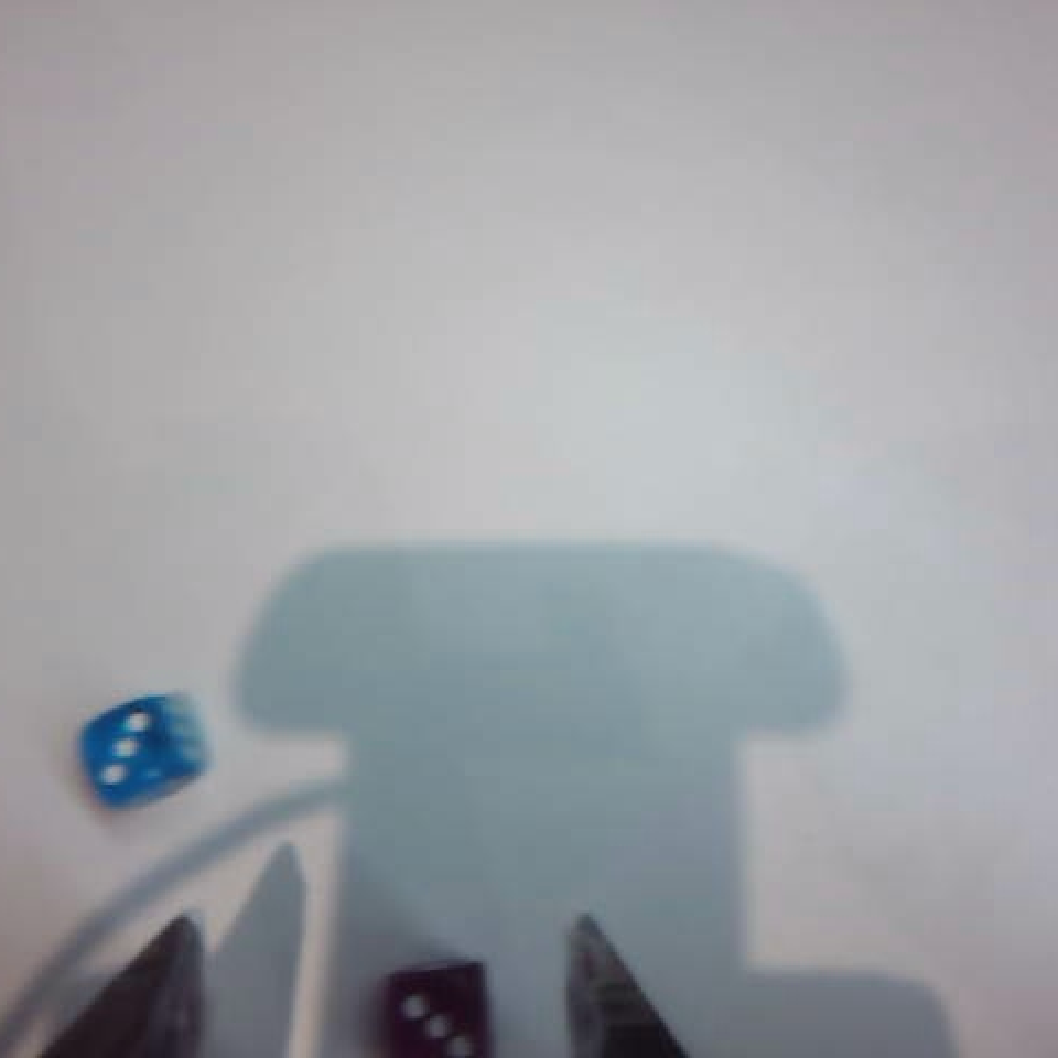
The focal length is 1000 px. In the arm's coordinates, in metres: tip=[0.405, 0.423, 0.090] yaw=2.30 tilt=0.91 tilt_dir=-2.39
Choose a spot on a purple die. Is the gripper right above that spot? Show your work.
Purple die: at (437, 1015)
Going straight down, the gripper lands at: (423, 913)
Error right in the picture: about 0.003 m
Error up in the picture: about -0.010 m
Picture right, in the arm's axes = (cos(yaw), sin(yaw)) = (cos(2.30), sin(2.30)) = (-0.666, 0.746)
Picture up, in the arm's axes = (-sin(yaw), cos(yaw)) = (-0.746, -0.666)
Move = error right * picture right + error up * picture up = 0.003 * (-0.666, 0.746) + (-0.010) * (-0.746, -0.666) = (0.005, 0.009) m
Target = tip + move = (0.405, 0.423) + (0.005, 0.009) = (0.410, 0.432) m
Length of the move = sqrt(0.005^2 + 0.009^2) = 0.010 m
Lined up (within 0.02 m)? 0.010 < 0.02, so yes
